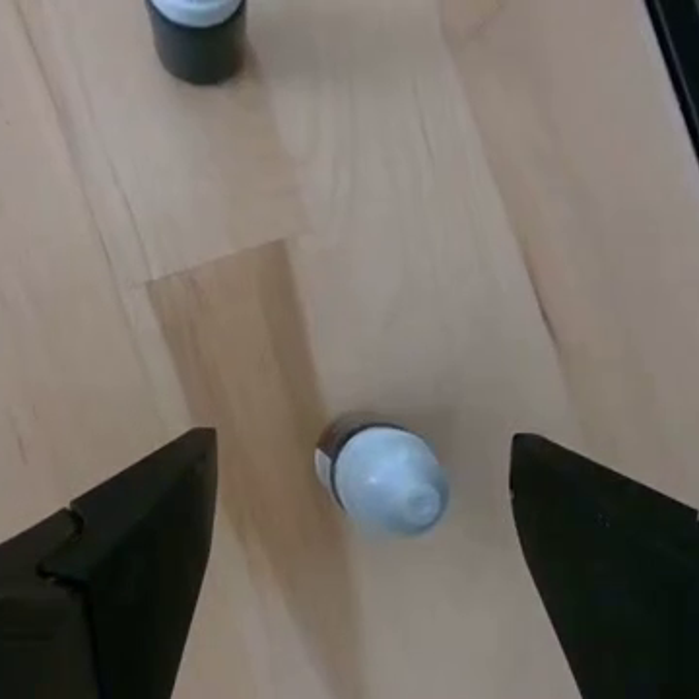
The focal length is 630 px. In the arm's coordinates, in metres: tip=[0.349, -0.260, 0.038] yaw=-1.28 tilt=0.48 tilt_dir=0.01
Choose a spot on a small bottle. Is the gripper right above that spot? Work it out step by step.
Small bottle: at (377, 465)
Spot straight below the gripper: (377, 464)
Gap right in the image ≈ -0.002 m
Gap up in the image ≈ 0.001 m
Image right, in the arm's axes = (cos(yaw), sin(yaw)) = (cos(-1.28), sin(-1.28)) = (0.287, -0.958)
Image up, in the arm's axes = (-sin(yaw), cos(yaw)) = (0.958, 0.287)
Move = gap right · image right + gap up · image up = -0.002 · (0.287, -0.958) + 0.001 · (0.958, 0.287) = (0.000, 0.002) m
New position = tip + move = (0.349, -0.260) + (0.000, 0.002) = (0.349, -0.258) m
Distance to move = √(0.000² + 0.002²) = 0.002 m
Lined up (within 0.02 m)? 0.002 < 0.02, so yes
